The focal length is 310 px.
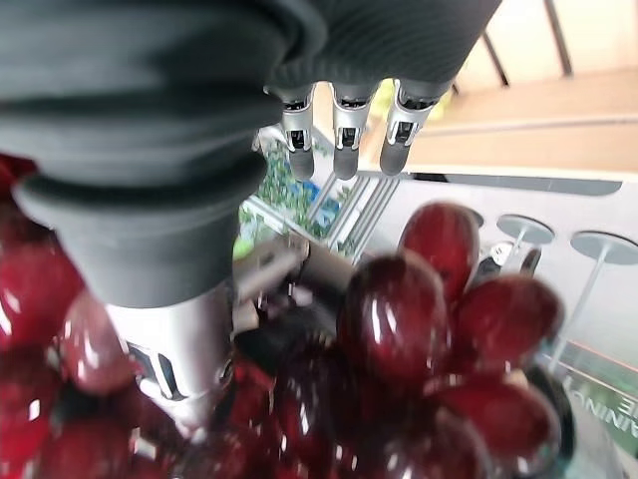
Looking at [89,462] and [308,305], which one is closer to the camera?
[89,462]

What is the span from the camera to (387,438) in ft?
0.25

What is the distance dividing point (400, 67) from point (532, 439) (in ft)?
0.33

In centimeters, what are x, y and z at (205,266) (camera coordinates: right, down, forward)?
(-2.0, 0.2, 6.6)

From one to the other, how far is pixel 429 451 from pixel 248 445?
0.05 meters

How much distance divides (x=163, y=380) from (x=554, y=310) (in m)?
0.11

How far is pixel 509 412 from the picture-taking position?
0.264ft

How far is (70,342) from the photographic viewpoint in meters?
0.08

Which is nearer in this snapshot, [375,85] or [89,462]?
[89,462]

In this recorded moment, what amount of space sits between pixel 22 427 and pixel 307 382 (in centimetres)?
7.1

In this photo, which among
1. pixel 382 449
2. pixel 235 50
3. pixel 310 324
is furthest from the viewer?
pixel 310 324

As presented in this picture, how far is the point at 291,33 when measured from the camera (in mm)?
58

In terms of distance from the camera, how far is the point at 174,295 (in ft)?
0.22

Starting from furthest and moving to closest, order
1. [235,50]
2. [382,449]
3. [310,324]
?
[310,324] → [382,449] → [235,50]

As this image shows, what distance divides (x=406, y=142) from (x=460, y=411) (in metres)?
0.13

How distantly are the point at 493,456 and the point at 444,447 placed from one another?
0.02 metres

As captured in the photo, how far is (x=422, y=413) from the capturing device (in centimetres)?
7.7

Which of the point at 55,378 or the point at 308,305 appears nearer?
the point at 55,378

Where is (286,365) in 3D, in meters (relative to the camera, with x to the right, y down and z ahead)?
(-0.005, 0.032, 0.091)

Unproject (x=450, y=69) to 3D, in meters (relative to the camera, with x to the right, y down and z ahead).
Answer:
(0.042, -0.053, 0.090)

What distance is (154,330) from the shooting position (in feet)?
0.23

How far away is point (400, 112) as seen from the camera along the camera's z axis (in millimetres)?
145

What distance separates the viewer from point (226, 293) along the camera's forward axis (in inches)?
3.00
